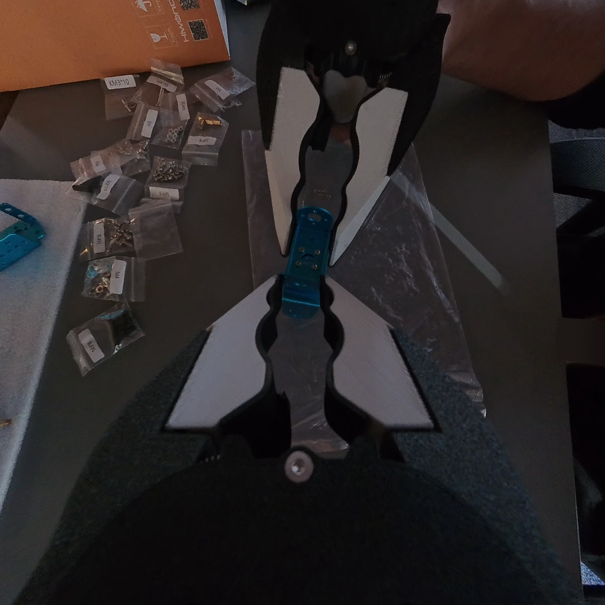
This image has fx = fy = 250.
Query: How far does the camera sit from the spot at <164, 497>, in mm? Roughly is fine.
Result: 47
Query: The blue anodised metal bracket at pixel <306, 252> and the spot at <539, 104>: how much farther off is the second one, in mm? Roughly is fine.
Result: 108
Query: closer to camera: the spot at <267, 361> or the spot at <93, 2>?
Result: spot at <267, 361>
Query: Compute the depth of the spot at <382, 280> in camera coordinates. I need it in mm. Roughly is fine.
Result: 229
Query: Can you tell if the orange box at pixel <98, 32> is more than 100 mm away from the camera? Answer yes or no.
Result: yes
